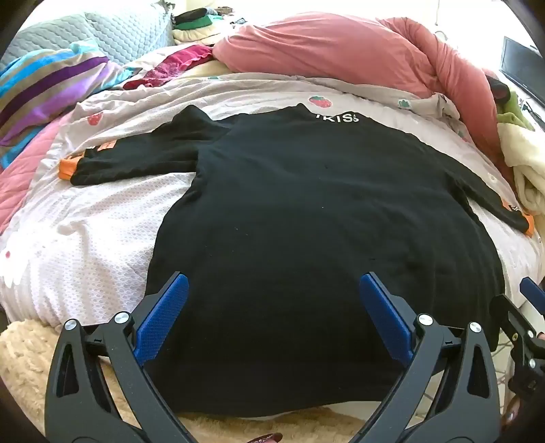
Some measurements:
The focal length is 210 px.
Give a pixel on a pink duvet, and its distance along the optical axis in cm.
323,47, 43.2 cm
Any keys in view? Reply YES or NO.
NO.
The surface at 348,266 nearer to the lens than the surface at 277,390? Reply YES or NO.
NO.
